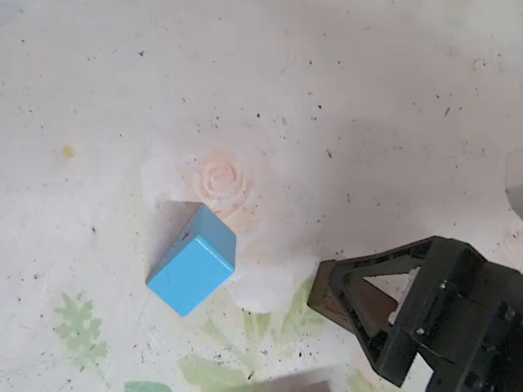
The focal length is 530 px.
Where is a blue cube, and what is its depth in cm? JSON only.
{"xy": [194, 269], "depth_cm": 27.2}
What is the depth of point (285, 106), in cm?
34.2
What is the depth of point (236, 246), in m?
0.296
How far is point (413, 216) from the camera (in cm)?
38.8
